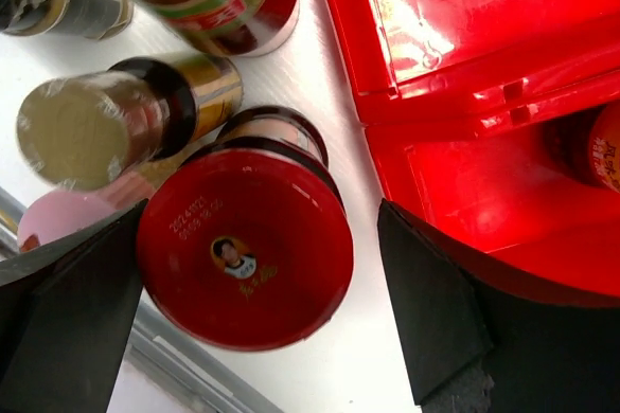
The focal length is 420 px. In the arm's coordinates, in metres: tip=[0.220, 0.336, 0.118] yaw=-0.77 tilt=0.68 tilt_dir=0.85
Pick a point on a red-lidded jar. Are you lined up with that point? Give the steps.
Red-lidded jar: at (245, 238)
Spot straight below the gripper: (266, 211)
Gap right in the picture ~ -0.004 m
Gap up in the picture ~ 0.000 m
Picture right, in the arm's axes = (cos(yaw), sin(yaw)) = (cos(-0.77), sin(-0.77)) = (0.718, -0.696)
Picture up, in the arm's axes = (-sin(yaw), cos(yaw)) = (0.696, 0.718)
Move = gap right * picture right + gap up * picture up = -0.004 * (0.718, -0.696) + 0.000 * (0.696, 0.718) = (-0.003, 0.003) m
Target = tip + move = (0.220, 0.336) + (-0.003, 0.003) = (0.217, 0.339) m
Length of the move = sqrt((-0.003)**2 + 0.003**2) = 0.004 m
Lined up (within 0.02 m)? 0.004 < 0.02, so yes
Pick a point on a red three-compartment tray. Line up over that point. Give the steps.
Red three-compartment tray: at (478, 13)
Spot straight below the gripper: (266, 211)
Gap right in the picture ~ 0.108 m
Gap up in the picture ~ 0.082 m
Picture right, in the arm's axes = (cos(yaw), sin(yaw)) = (cos(-0.77), sin(-0.77)) = (0.718, -0.696)
Picture up, in the arm's axes = (-sin(yaw), cos(yaw)) = (0.696, 0.718)
Move = gap right * picture right + gap up * picture up = 0.108 * (0.718, -0.696) + 0.082 * (0.696, 0.718) = (0.135, -0.016) m
Target = tip + move = (0.220, 0.336) + (0.135, -0.016) = (0.355, 0.320) m
Length of the move = sqrt(0.135**2 + (-0.016)**2) = 0.136 m
Lined up before the move (within 0.02 m)? 0.136 >= 0.02, so no
